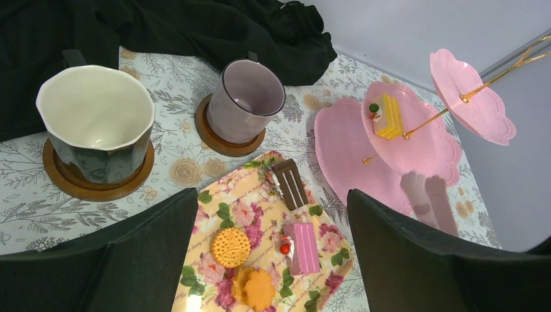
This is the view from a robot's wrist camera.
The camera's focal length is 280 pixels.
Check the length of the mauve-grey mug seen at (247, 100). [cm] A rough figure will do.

11 centimetres.

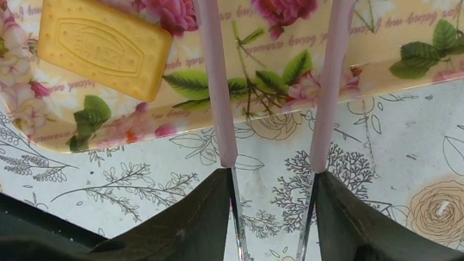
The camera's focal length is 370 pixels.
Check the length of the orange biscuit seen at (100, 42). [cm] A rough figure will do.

6 centimetres.

